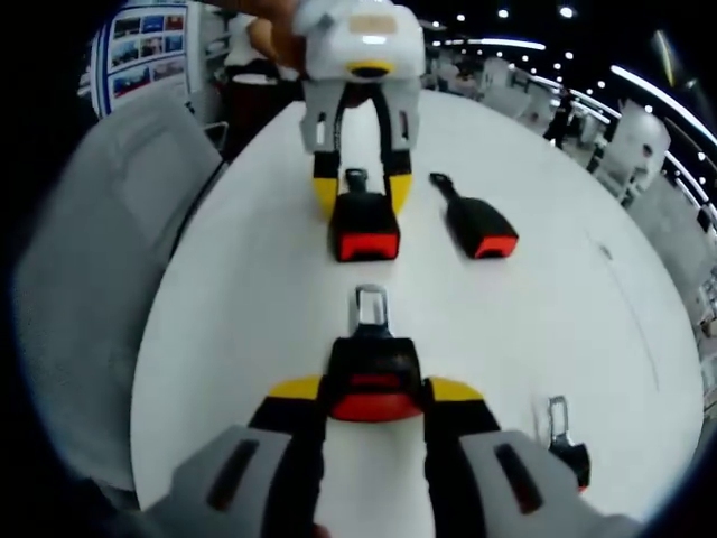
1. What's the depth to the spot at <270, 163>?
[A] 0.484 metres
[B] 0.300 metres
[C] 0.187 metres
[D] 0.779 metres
B
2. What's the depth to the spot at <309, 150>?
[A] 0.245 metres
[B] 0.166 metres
B
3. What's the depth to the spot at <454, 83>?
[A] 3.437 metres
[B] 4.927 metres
A
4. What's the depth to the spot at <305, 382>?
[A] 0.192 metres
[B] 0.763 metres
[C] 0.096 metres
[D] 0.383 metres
C
